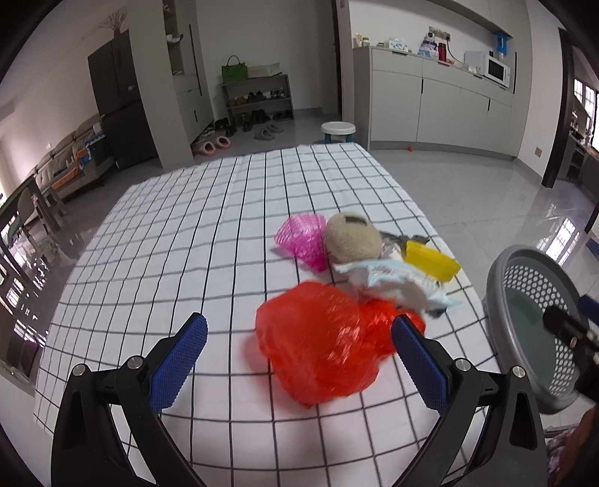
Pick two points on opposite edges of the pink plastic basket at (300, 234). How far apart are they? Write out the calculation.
Actual span: about 6.1 cm
Edges: (296, 257), (324, 217)
Span in the image = sqrt((324 - 296)^2 + (257 - 217)^2) = 49 px
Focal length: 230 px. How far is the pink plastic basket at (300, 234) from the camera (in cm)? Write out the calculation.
Distance from the camera = focal length * actual span / span in the image = 230 * 6.1 / 49 = 28.6 cm
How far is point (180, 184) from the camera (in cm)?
48.2
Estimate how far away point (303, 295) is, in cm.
15.0
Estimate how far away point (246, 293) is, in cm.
25.6
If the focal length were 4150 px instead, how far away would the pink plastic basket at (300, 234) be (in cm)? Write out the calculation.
Distance from the camera = focal length * actual span / span in the image = 4150 * 6.1 / 49 = 516.6 cm
